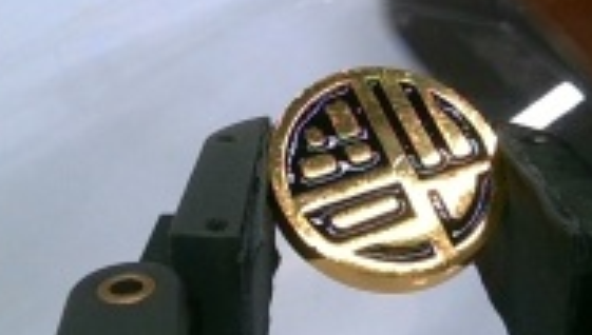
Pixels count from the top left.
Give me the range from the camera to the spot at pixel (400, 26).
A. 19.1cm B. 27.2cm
B.
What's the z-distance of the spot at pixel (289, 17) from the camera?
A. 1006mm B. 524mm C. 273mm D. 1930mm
C.
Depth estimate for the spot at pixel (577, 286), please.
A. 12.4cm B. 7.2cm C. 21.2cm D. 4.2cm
B.
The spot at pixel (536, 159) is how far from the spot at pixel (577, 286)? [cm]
2.2cm.
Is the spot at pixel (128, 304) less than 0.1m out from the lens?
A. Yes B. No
A.
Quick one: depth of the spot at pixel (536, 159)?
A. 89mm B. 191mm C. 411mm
A.
